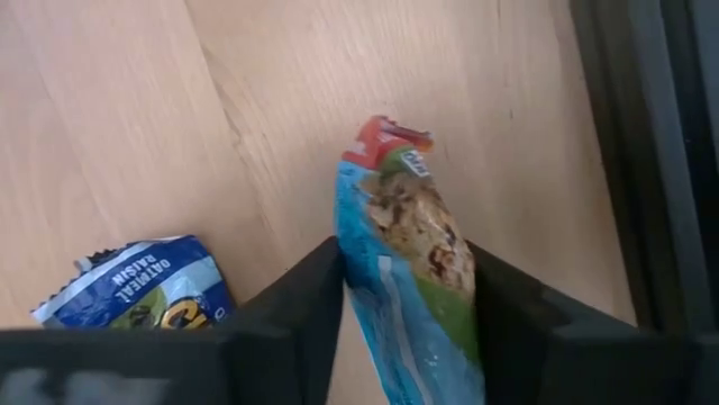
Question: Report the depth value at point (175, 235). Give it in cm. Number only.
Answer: 10

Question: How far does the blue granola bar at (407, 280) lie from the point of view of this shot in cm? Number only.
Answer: 8

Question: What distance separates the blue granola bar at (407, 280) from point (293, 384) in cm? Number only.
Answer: 3

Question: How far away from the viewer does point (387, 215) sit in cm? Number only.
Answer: 8

